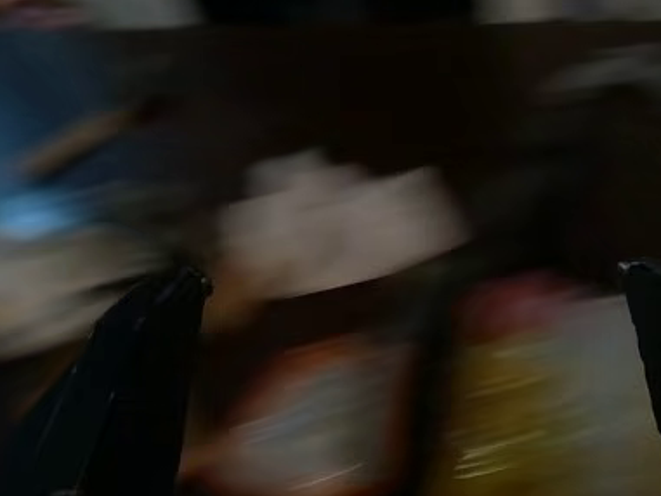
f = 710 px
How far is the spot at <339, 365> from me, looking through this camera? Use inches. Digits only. 11.4
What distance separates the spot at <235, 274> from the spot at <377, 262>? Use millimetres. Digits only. 78
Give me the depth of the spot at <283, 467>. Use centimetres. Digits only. 25.5
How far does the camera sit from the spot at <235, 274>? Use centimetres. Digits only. 36.4
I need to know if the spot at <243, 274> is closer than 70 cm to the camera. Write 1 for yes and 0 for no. 1
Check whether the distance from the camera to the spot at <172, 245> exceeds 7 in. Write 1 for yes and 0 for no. 1
